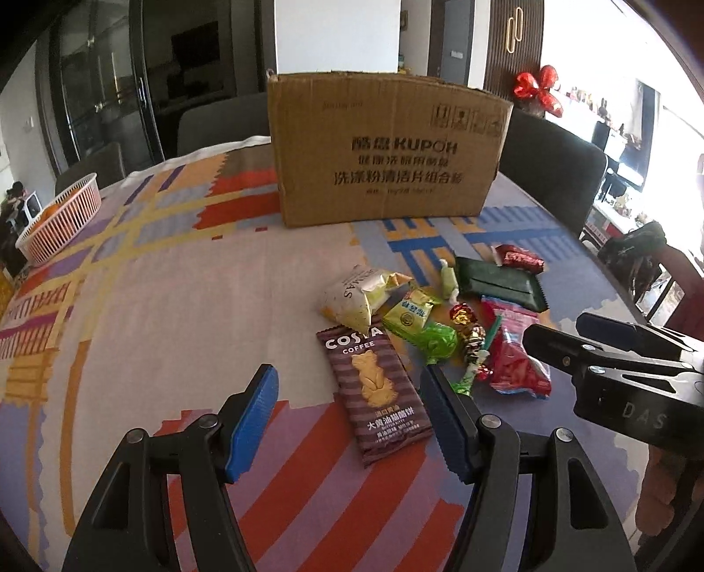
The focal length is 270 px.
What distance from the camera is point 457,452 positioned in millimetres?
69

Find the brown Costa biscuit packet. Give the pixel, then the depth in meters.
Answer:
(376, 390), 0.148 meters

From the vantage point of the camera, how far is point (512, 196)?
34.7 cm

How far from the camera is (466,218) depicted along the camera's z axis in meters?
0.289

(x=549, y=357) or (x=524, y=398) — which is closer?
(x=549, y=357)

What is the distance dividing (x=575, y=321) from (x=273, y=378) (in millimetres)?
261

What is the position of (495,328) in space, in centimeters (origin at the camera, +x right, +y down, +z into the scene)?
(9.4, 1.9, 15.4)

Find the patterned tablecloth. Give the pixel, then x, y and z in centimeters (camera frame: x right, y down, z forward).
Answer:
[176, 299], at (-15.2, 0.0, 20.5)

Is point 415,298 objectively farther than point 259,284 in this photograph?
No

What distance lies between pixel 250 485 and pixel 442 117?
0.308 metres

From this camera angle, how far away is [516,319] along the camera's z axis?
173 millimetres

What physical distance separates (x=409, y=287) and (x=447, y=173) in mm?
138

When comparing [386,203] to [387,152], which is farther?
[386,203]

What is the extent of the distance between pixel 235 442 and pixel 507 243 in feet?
1.004

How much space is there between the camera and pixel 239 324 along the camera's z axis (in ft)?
0.625

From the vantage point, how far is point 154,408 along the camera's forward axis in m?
0.141

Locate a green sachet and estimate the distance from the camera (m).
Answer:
[407,313], 0.183 m

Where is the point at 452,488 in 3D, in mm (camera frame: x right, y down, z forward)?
(58, 106, 116)

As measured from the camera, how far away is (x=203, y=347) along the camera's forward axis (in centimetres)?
17.6

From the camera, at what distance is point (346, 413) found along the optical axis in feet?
0.489

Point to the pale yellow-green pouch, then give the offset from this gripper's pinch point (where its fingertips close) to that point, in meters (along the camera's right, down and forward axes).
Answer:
(359, 299), offset (0.007, -0.034, 0.040)
